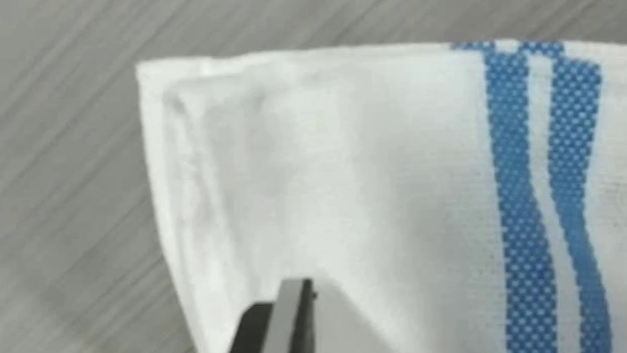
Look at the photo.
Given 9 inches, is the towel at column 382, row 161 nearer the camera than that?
Yep.

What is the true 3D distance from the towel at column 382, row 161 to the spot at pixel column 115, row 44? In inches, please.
2.7

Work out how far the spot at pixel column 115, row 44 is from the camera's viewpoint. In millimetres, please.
182

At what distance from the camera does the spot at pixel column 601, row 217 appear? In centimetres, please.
16.1

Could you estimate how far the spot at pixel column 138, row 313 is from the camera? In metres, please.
0.199

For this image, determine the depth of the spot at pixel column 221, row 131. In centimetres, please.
17.5

